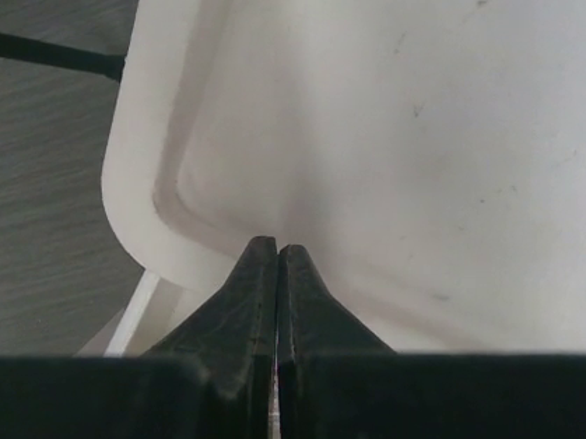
How far away from the viewer does the surface at x=481, y=108 sit in millimeters? A rough figure will do. Write numbers in words. One hundred fifty-eight millimetres.
Report the depth value at the surface at x=151, y=85. In millimeters, please. A rough figure will do. Write numbers in words. One hundred fifty-nine millimetres.
the camera and the surface at x=144, y=44 more than 330 millimetres apart? (yes/no) No.
How far is the surface at x=523, y=220 from me, looking through this camera in millimeters? A rough figure will do. Write numbers in words. One hundred sixty-four millimetres.
Let me check the distance from the surface at x=523, y=220 to the surface at x=562, y=18. In millimeters, please. A rough figure will do. Write numbers in words. Fifty-three millimetres.
Checking: how far is the surface at x=91, y=400 from my camera right now in millimeters? A rough figure will do. Write numbers in words. Thirty-two millimetres.
The surface at x=91, y=400 to the surface at x=423, y=53, how far in millimeters? A rough figure will do. Write numbers in words. One hundred forty-two millimetres.
Tell me how far it is between the surface at x=481, y=108 and the surface at x=151, y=85. In millimeters, please. A rough figure will do. Write numbers in words. Eighty-eight millimetres.
